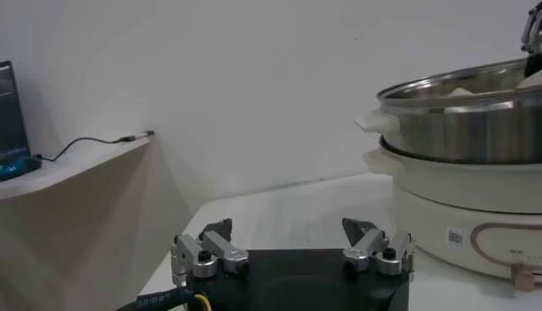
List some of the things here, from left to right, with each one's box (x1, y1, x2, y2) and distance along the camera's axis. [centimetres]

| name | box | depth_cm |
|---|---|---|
| white shelf | [0, 138, 150, 199] | 57.8 |
| black laptop | [0, 62, 30, 164] | 70.2 |
| white electric cooker | [356, 3, 542, 291] | 29.1 |
| stainless steel steamer pot | [357, 59, 542, 164] | 27.2 |

